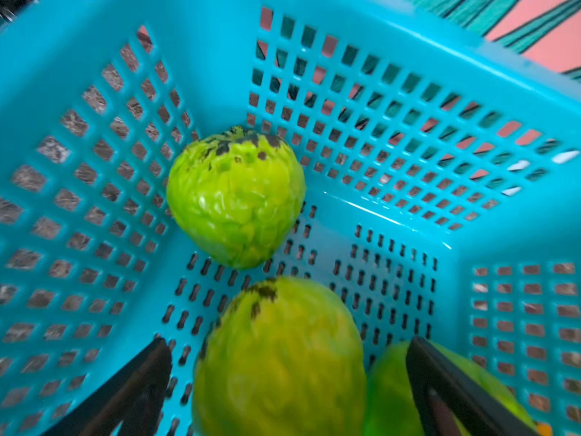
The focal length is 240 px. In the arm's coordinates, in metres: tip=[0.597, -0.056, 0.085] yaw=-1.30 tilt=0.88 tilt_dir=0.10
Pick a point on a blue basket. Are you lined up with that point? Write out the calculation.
Blue basket: pixel (510, 234)
Spot straight below the gripper: (286, 350)
Gap right in the image ~ 0.144 m
Gap up in the image ~ 0.055 m
Image right, in the arm's axes = (cos(yaw), sin(yaw)) = (cos(-1.30), sin(-1.30)) = (0.267, -0.964)
Image up, in the arm's axes = (-sin(yaw), cos(yaw)) = (0.964, 0.267)
Move = gap right * image right + gap up * image up = 0.144 * (0.267, -0.964) + 0.055 * (0.964, 0.267) = (0.091, -0.124) m
New position = tip + move = (0.597, -0.056) + (0.091, -0.124) = (0.688, -0.180) m
Distance to move = sqrt(0.091**2 + (-0.124)**2) = 0.154 m
Lined up (within 0.02 m)? 0.154 >= 0.02, so no
